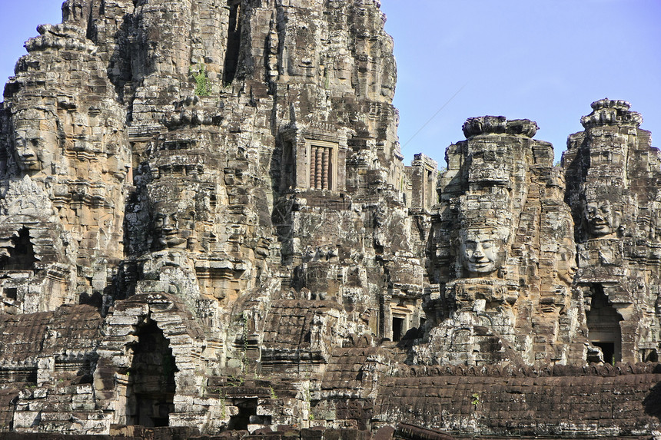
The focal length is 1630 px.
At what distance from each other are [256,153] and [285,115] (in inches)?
124

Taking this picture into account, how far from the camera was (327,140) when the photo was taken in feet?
200

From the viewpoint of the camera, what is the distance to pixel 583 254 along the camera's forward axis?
60562 mm

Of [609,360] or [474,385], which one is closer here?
[474,385]

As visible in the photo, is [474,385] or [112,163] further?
[112,163]

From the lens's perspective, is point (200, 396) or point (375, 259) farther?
point (375, 259)

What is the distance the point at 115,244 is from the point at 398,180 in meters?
13.3

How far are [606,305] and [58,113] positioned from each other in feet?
69.1

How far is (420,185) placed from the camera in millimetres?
73625

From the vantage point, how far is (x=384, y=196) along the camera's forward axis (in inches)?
2430

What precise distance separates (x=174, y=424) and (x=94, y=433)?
2083mm

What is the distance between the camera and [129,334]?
43.9 metres

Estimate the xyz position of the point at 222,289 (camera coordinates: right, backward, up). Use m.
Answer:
(-3.05, -46.00, -1.95)

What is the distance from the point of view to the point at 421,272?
61000mm

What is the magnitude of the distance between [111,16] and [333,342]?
25623 millimetres

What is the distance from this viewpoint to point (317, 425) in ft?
142

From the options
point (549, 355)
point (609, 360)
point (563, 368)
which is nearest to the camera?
point (563, 368)

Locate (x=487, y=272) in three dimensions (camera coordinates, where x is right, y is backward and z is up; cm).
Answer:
(460, -4778, -155)

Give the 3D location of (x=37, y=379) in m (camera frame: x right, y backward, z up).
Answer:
(-8.41, -46.78, -4.59)

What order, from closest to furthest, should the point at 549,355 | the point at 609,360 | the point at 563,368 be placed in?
the point at 563,368 → the point at 549,355 → the point at 609,360

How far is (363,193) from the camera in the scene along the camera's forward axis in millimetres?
61750

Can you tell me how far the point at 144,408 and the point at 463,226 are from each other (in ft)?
35.3

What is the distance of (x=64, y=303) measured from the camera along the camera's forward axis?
53844 mm
